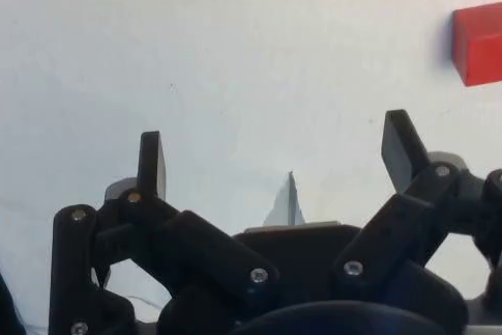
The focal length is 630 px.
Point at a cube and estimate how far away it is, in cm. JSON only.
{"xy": [490, 44], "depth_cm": 52.8}
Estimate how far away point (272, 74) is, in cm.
61.1
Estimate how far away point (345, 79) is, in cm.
61.5
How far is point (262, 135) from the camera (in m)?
0.67
